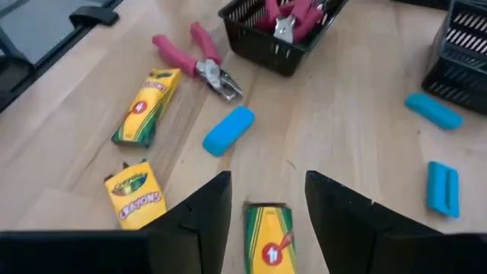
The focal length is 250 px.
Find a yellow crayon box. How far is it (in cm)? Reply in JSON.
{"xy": [265, 233], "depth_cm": 18.1}
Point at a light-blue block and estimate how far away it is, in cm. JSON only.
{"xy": [227, 130], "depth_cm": 23.7}
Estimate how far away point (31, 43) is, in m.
1.30
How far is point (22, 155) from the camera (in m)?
0.22
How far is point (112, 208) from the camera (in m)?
0.20
